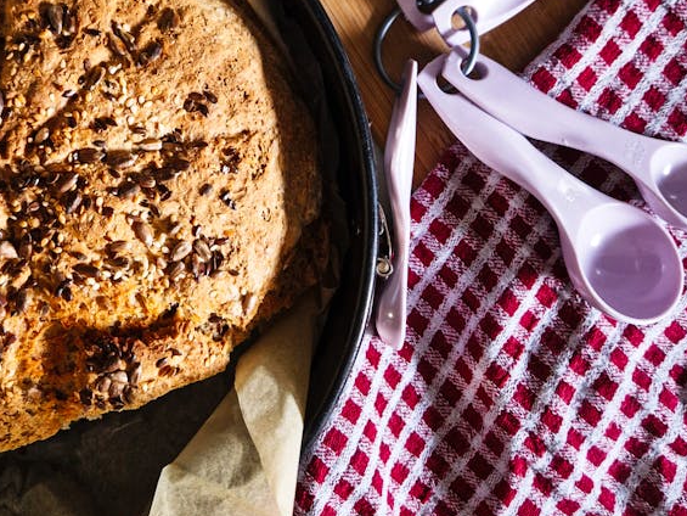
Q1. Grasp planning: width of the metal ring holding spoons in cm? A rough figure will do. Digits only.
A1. 4

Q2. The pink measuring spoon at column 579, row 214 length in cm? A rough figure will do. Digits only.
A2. 12

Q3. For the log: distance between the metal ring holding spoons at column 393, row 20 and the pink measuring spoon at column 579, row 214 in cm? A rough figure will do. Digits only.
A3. 9

